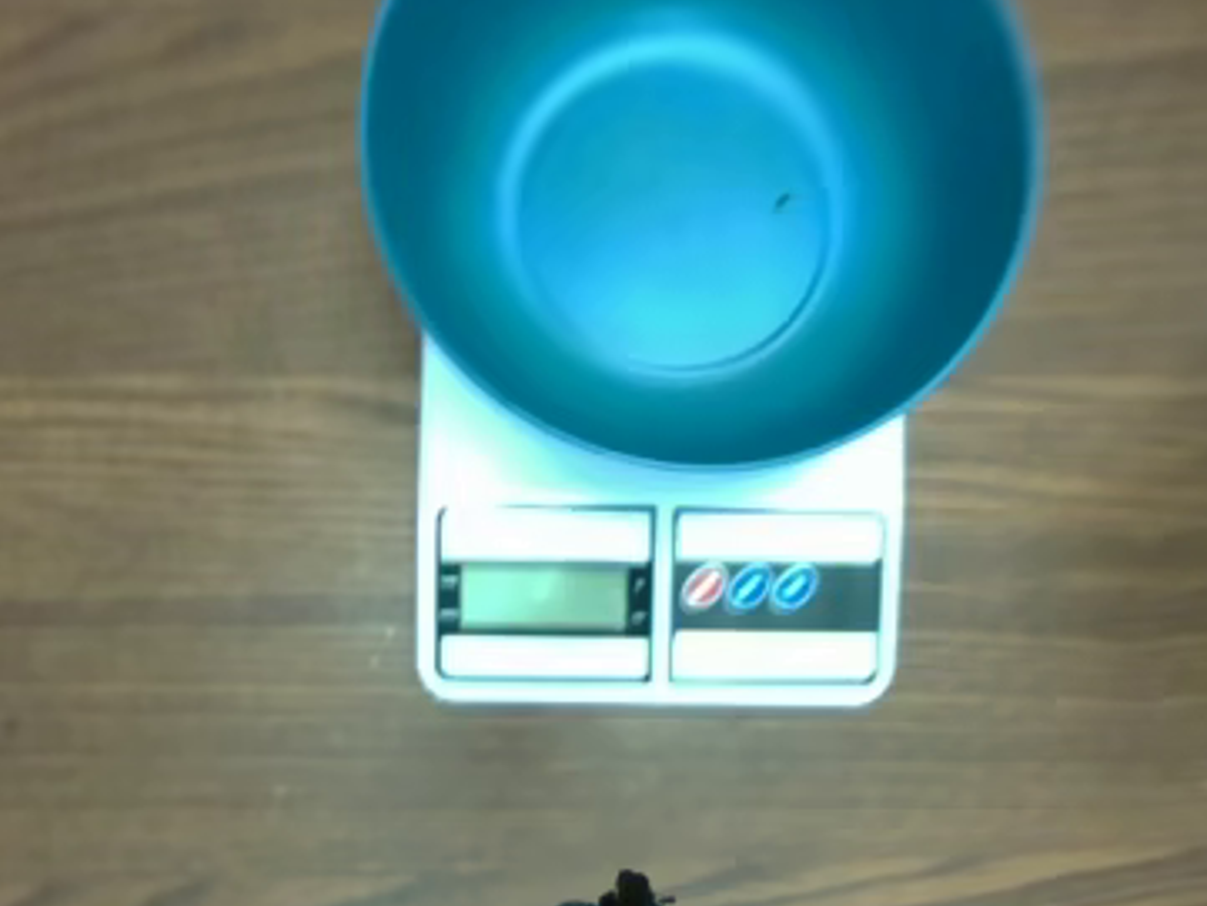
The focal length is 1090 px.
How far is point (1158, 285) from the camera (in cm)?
37.8
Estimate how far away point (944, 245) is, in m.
0.302
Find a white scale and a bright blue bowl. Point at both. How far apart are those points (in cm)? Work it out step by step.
White scale: at (633, 586), depth ≈ 34.5 cm
Bright blue bowl: at (707, 162), depth ≈ 33.2 cm
Gap in the image plane ≈ 13.2 cm
Depth gap = 34.5 - 33.2 = 1.3 cm
Distance = √(gap in the image plane² + depth gap²) = √(13.2² + 1.3²) = 13.3 cm
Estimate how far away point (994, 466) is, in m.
0.373
